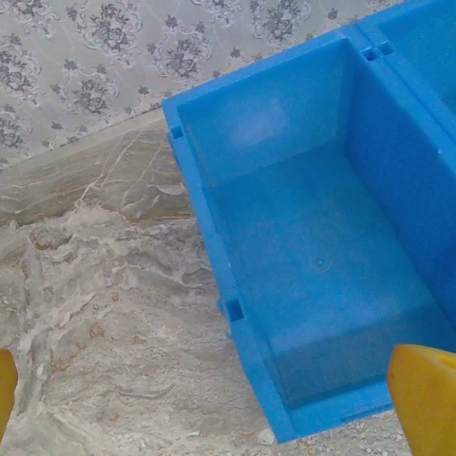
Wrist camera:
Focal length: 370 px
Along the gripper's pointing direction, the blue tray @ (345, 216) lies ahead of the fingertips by 22.4 cm.
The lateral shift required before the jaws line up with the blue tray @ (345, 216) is 12.5 cm right.
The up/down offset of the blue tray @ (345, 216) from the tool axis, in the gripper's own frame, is 5.6 cm down.
